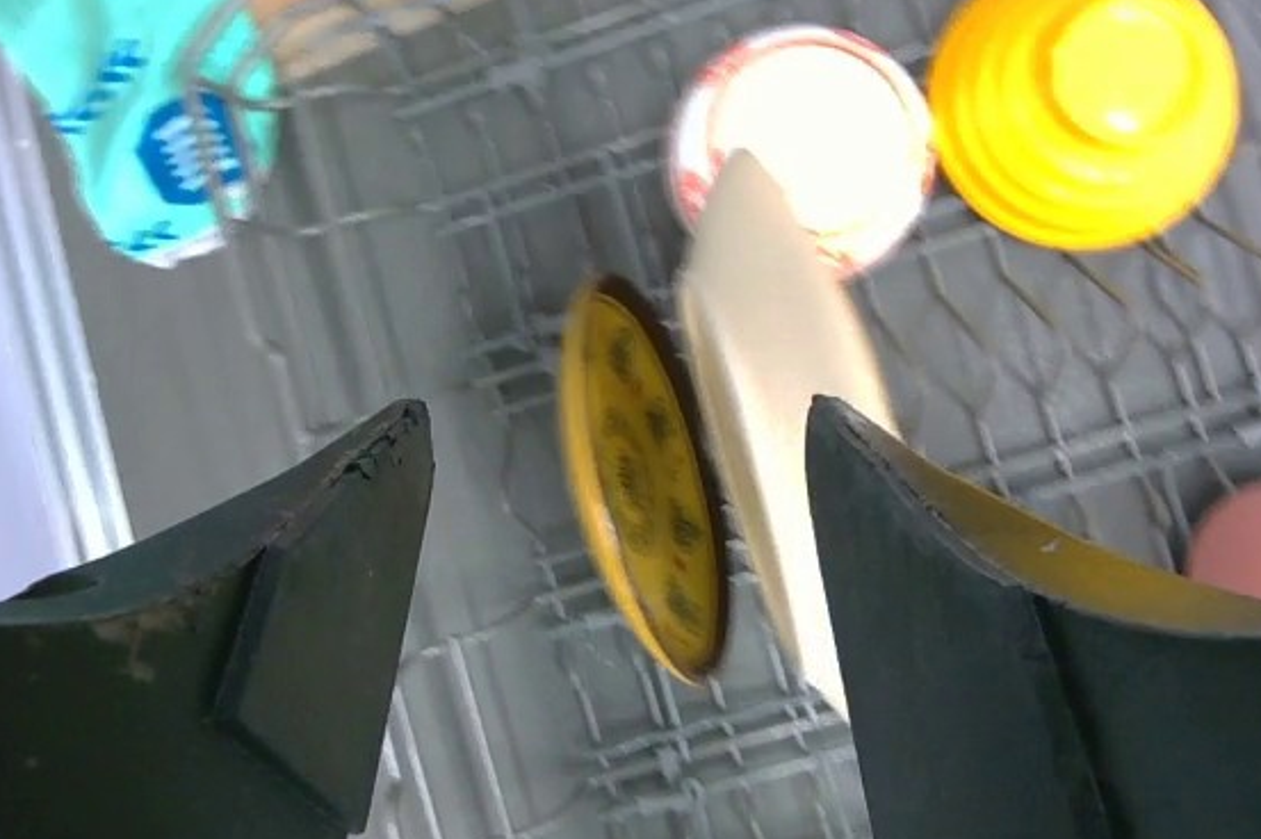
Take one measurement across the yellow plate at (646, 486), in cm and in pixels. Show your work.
True size ≈ 14.1 cm
Edge pixels: (596, 279), (686, 680)
Size in the image = √((686 − 596)² + (680 − 279)²) = 411 px
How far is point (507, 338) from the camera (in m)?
0.41
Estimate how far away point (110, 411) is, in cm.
43.1
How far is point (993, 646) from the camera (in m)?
0.07
